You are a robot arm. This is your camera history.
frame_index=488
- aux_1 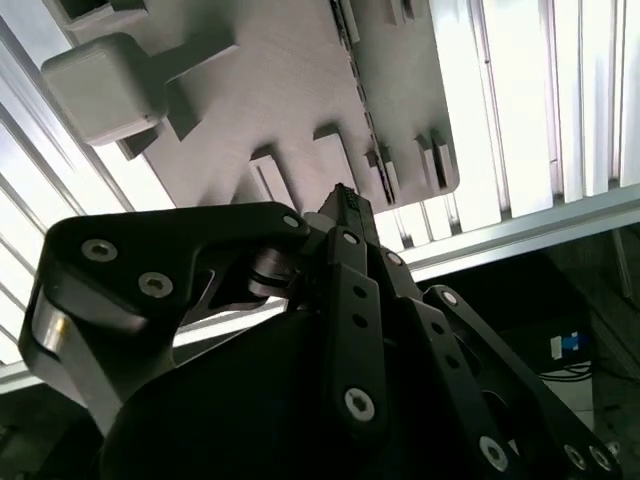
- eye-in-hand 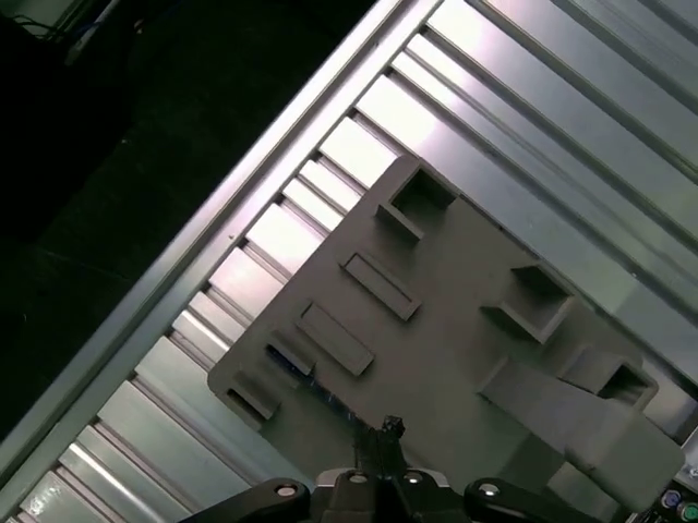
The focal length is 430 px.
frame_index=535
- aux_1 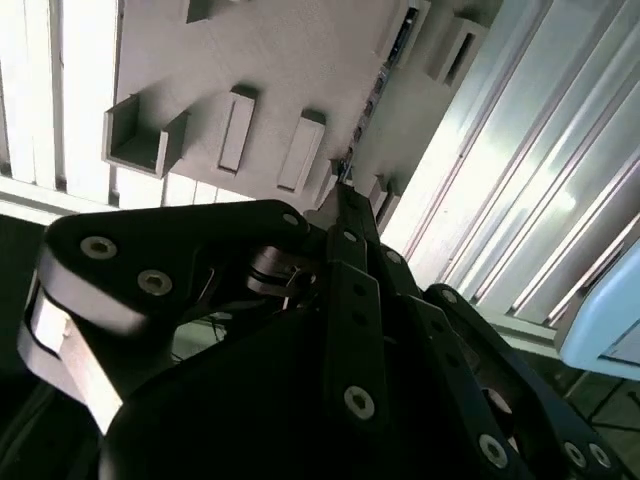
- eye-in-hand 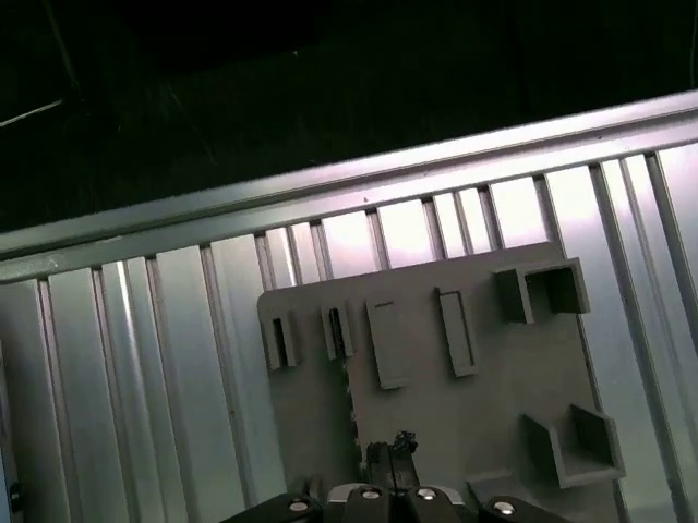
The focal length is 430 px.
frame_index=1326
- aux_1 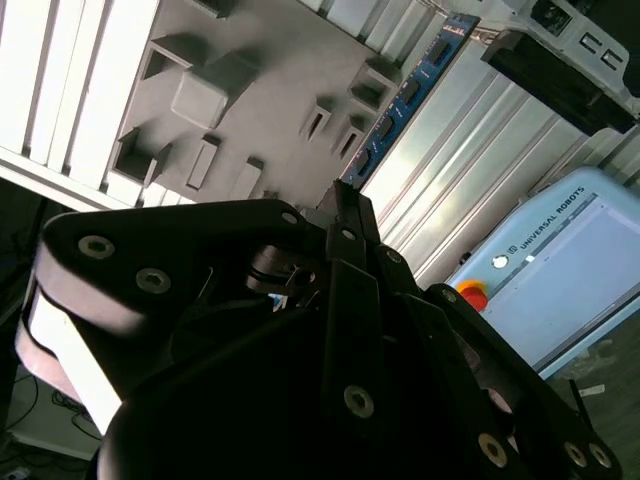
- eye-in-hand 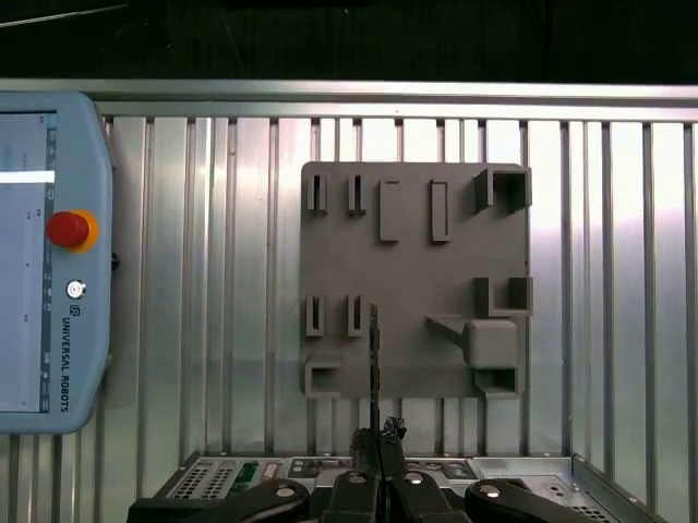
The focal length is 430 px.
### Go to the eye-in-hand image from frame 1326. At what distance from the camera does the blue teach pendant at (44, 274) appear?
36.4cm

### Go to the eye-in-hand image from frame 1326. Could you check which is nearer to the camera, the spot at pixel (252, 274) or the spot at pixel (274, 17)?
the spot at pixel (252, 274)

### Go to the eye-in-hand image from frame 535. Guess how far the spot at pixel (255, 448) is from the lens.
28.9cm

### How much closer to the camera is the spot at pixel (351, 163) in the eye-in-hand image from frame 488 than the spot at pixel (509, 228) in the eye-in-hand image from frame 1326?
9.7cm

